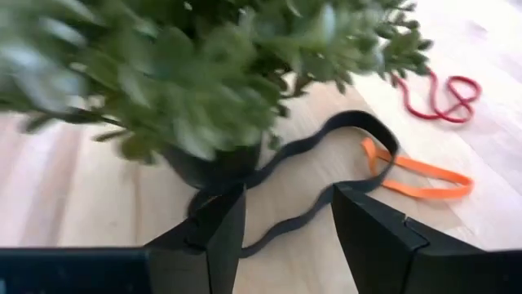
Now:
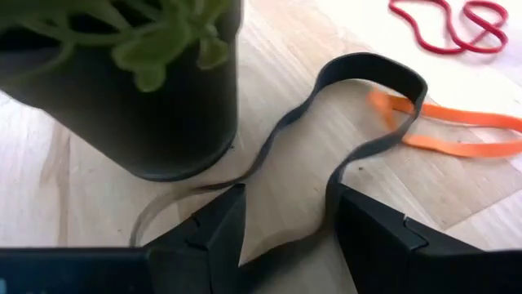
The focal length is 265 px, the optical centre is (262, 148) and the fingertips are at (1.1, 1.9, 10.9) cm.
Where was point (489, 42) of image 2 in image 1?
[461, 113]
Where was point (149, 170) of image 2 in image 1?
[199, 181]
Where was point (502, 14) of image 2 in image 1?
[477, 90]
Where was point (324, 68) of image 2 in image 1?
[329, 120]
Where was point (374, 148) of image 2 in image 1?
[359, 186]
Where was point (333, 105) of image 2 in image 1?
[331, 148]
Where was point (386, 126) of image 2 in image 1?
[370, 170]
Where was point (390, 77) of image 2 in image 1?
[376, 132]
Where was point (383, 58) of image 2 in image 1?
[372, 117]
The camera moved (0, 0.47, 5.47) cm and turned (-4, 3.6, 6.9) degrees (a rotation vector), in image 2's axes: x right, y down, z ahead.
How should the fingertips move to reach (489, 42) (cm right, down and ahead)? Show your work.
In image 1: (461, 113)
Lens distortion: small
Corrected for the turn = (461, 113) rotated by (4, -3.6, -6.9) degrees = (432, 74)
Parallax in x = 432 - 489 = -57 px
Pixels from centre = 432 - 262 = 170 px
Depth = (focal length * move right - pixels from centre * move ahead) / parallax = (265 * 0 - 170 * 5.47) / (-57) = (0 - 929.9) / (-57) = -929.9 / (-57) = 16.3 cm
Right of the camera ~ 14.2 cm
Down from the camera ~ -6.6 cm
Offset = (right, down, depth) - fingertips = (14.2, -6.6, 16.3) - (1.1, 1.9, 10.9) = (13.1, -8.5, 5.4) cm
Would closing now pinch that exact spot? no
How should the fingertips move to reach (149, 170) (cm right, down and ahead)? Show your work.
In image 1: (199, 181)
Lens distortion: small
Corrected for the turn = (199, 181) rotated by (4, -3.6, -6.9) degrees = (185, 171)
Parallax in x = 185 - 149 = 36 px
Pixels from centre = 185 - 262 = -77 px
Depth = (focal length * move right - pixels from centre * move ahead) / parallax = (265 * 0 - (-77) * 5.47) / 36 = (0 - (-421.19)) / 36 = 421.19 / 36 = 11.7 cm
Right of the camera = (x - centre x) * depth / focal length = (149 - 262) * 11.7 / 265 = -5.0 cm
Down from the camera = (y - centre y) * depth / focal length = (170 - 148) * 11.7 / 265 = 1.0 cm
Offset = (right, down, depth) - fingertips = (-5.0, 1.0, 11.7) - (1.1, 1.9, 10.9) = (-6.1, -0.9, 0.8) cm
Would closing now pinch that exact spot? no
